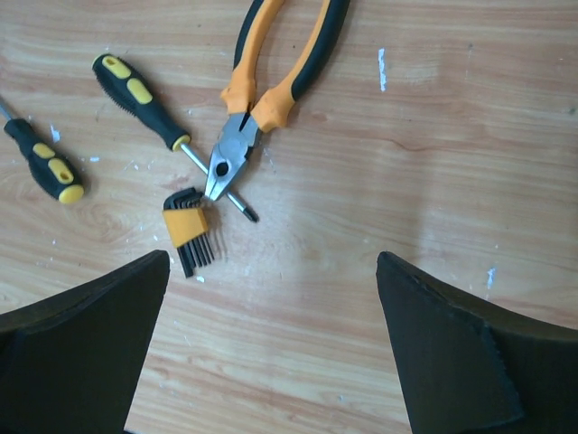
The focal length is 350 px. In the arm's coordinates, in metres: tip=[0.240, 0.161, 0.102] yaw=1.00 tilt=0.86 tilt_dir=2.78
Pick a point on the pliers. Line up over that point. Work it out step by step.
Pliers: pixel (251, 119)
Going straight down, the gripper lands at: (307, 240)
Offset right in the picture: about -0.033 m
Offset up in the picture: about 0.077 m
Picture right, in the arm's axes = (cos(yaw), sin(yaw)) = (cos(1.00), sin(1.00)) = (0.540, 0.841)
Picture up, in the arm's axes = (-sin(yaw), cos(yaw)) = (-0.841, 0.540)
Move = offset right * picture right + offset up * picture up = -0.033 * (0.540, 0.841) + 0.077 * (-0.841, 0.540) = (-0.083, 0.014) m
Target = tip + move = (0.240, 0.161) + (-0.083, 0.014) = (0.157, 0.175) m
Distance to move = sqrt((-0.083)^2 + 0.014^2) = 0.084 m
Lined up before moving (within 0.02 m)? 0.084 >= 0.02, so no
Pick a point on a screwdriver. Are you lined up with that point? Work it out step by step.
Screwdriver: pixel (52, 171)
Going straight down, the gripper lands at: (307, 240)
Offset right in the picture: about -0.183 m
Offset up in the picture: about 0.048 m
Picture right, in the arm's axes = (cos(yaw), sin(yaw)) = (cos(1.00), sin(1.00)) = (0.540, 0.841)
Picture up, in the arm's axes = (-sin(yaw), cos(yaw)) = (-0.841, 0.540)
Move = offset right * picture right + offset up * picture up = -0.183 * (0.540, 0.841) + 0.048 * (-0.841, 0.540) = (-0.139, -0.128) m
Target = tip + move = (0.240, 0.161) + (-0.139, -0.128) = (0.101, 0.033) m
Distance to move = sqrt((-0.139)^2 + (-0.128)^2) = 0.189 m
Lined up (within 0.02 m)? 0.189 >= 0.02, so no
